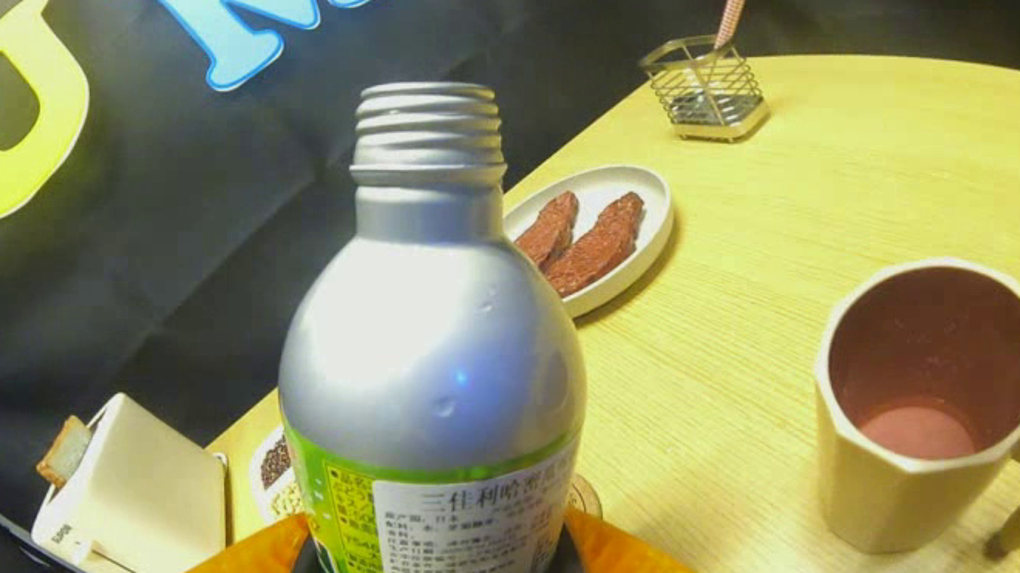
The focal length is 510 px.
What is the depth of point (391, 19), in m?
0.567
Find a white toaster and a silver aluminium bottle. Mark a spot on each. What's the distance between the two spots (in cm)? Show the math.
White toaster: at (133, 495), depth ≈ 32.2 cm
Silver aluminium bottle: at (431, 356), depth ≈ 8.0 cm
Difference in the image plane ≈ 28.7 cm
Depth difference = 32.2 − 8.0 = 24.2 cm
Total distance = √(difference in the image plane² + depth difference²) = √(28.7² + 24.2²) = 37.5 cm
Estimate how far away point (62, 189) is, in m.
0.490
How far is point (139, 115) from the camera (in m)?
0.503
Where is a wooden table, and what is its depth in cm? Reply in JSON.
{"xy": [781, 247], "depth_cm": 29.5}
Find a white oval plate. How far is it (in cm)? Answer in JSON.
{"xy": [646, 241], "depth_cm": 34.9}
